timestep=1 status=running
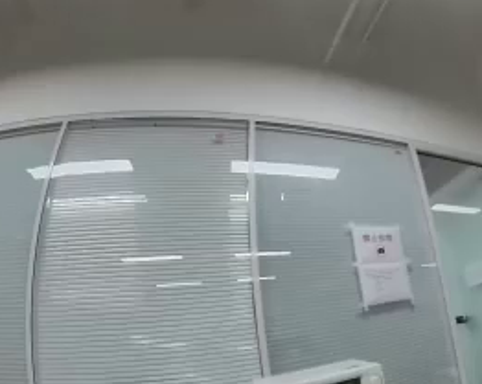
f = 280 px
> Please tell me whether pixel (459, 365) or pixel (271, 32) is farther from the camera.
The more distant is pixel (271, 32).
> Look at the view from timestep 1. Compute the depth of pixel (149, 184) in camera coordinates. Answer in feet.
It's 5 ft away.
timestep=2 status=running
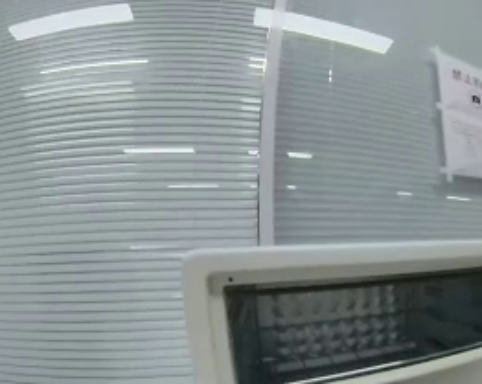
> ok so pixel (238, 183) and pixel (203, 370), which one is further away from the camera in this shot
My answer is pixel (238, 183).
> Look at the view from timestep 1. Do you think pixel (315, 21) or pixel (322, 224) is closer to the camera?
The closer one is pixel (322, 224).
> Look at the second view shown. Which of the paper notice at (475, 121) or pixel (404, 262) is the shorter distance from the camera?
Pixel (404, 262) is nearer the lens.
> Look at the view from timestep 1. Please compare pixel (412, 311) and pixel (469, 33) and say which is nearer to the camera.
Pixel (412, 311).
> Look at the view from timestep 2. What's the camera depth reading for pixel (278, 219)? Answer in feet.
It's about 2 ft away.
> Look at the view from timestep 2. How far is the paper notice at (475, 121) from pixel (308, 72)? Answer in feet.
Estimated: 2 ft.
